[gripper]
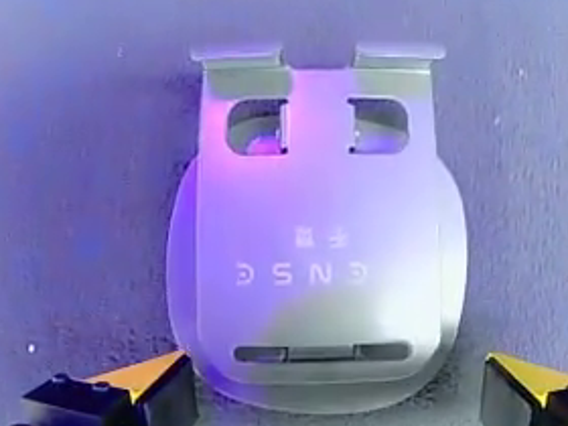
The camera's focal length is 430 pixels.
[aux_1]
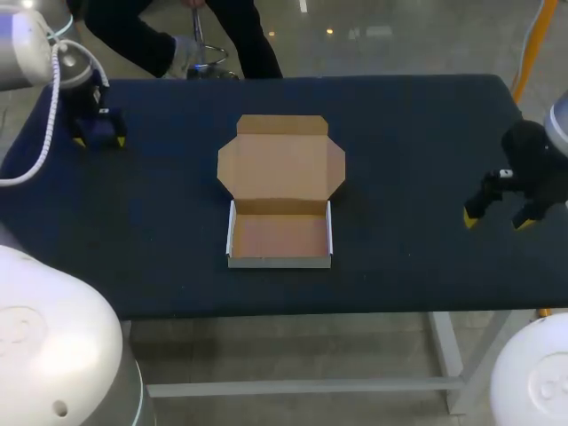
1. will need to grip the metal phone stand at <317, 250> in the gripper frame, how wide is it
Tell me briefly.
Edge to edge, the metal phone stand at <317, 250> in the gripper frame spans 8.4 cm.
